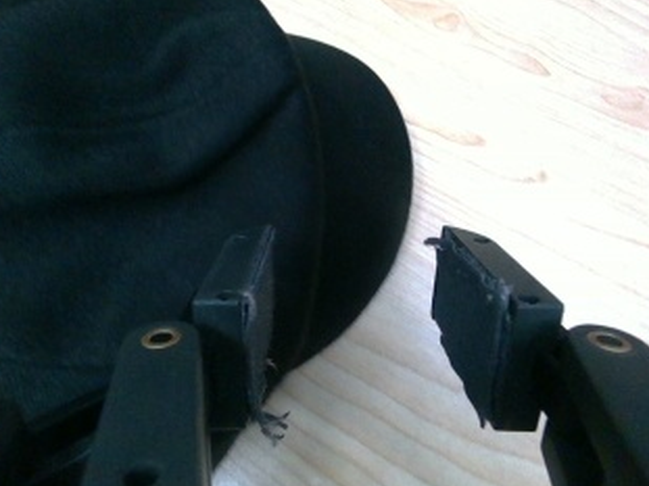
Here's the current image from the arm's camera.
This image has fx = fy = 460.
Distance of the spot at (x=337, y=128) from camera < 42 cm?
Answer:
Yes
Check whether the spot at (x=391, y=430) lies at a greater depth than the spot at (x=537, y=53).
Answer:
No
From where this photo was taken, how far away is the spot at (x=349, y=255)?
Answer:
Around 18.5 cm
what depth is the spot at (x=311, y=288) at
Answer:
Around 17.5 cm
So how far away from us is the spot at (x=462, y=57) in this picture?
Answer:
Around 23.7 cm
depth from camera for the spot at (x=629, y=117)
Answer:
Around 23.2 cm
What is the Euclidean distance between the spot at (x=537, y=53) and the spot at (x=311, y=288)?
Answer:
Around 18.0 cm
